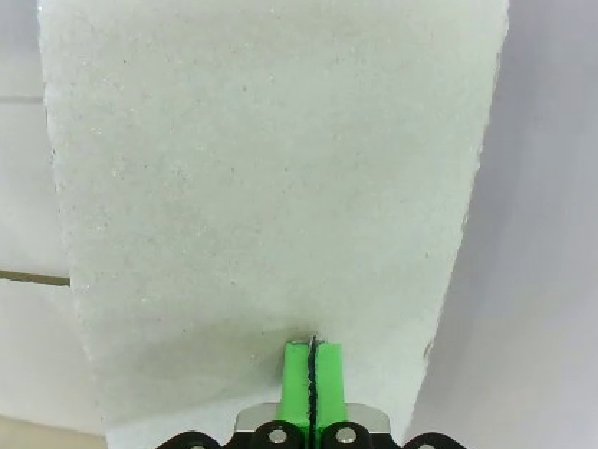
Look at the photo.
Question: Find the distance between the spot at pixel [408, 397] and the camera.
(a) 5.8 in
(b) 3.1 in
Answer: (a) 5.8 in

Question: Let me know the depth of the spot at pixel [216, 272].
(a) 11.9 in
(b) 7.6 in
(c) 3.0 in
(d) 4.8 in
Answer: (d) 4.8 in

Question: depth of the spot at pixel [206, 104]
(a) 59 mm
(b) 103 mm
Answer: (b) 103 mm

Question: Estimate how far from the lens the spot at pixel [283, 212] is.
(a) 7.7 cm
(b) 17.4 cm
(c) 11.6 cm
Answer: (c) 11.6 cm

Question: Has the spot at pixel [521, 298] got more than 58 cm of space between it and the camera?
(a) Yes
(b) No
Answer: (b) No

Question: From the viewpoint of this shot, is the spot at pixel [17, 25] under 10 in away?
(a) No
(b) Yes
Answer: (b) Yes

